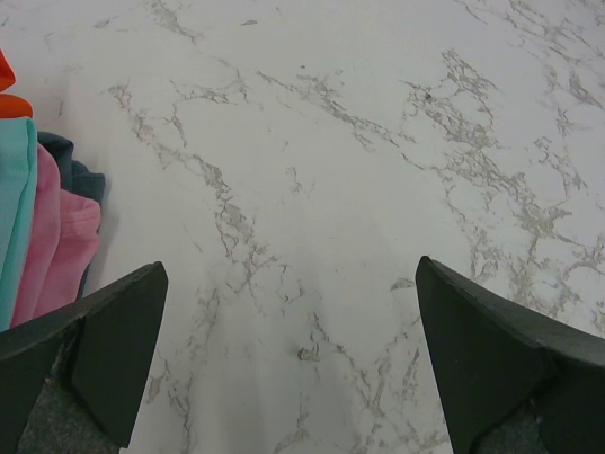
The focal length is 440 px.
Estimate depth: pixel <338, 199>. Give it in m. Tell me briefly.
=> It's about 0.256 meters away.
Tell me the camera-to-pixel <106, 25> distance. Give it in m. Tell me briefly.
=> The depth is 0.322 meters.
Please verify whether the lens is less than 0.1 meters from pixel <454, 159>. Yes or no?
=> no
